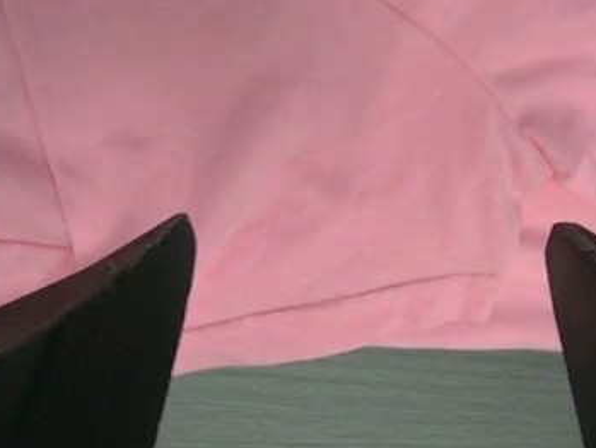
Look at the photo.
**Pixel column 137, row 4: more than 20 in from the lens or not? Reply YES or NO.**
NO

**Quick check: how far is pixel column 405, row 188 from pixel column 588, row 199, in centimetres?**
About 9.4 cm.

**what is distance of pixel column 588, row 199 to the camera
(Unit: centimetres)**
The camera is 28.7 cm from pixel column 588, row 199.

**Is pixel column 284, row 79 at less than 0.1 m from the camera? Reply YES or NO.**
NO

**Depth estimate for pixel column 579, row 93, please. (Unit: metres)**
Looks like 0.261 m.

